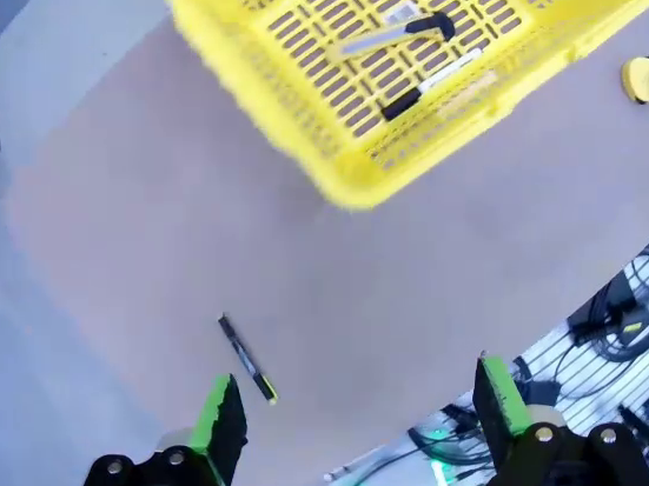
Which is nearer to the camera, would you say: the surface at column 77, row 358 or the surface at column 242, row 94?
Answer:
The surface at column 242, row 94.
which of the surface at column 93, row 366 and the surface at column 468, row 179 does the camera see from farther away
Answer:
The surface at column 93, row 366.
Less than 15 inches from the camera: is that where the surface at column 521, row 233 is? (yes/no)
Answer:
No.
